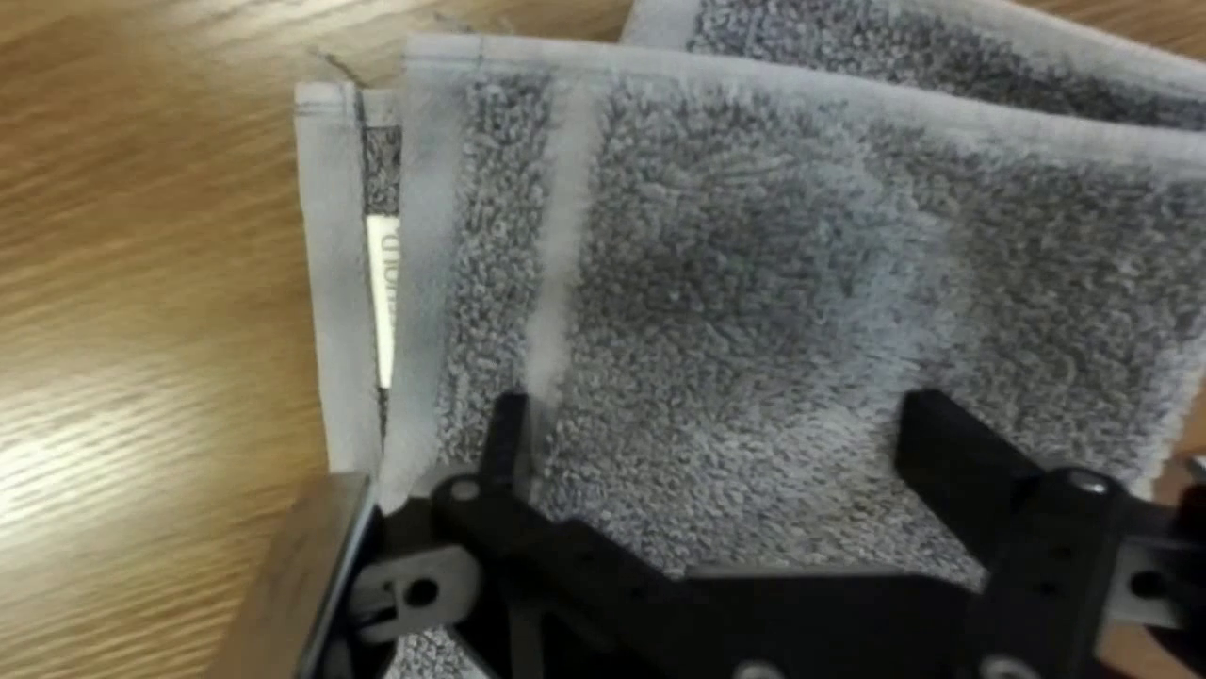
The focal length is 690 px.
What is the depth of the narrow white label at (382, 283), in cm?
15.5
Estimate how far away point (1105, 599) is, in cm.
8.3
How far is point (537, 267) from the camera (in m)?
0.150
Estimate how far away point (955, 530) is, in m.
0.139
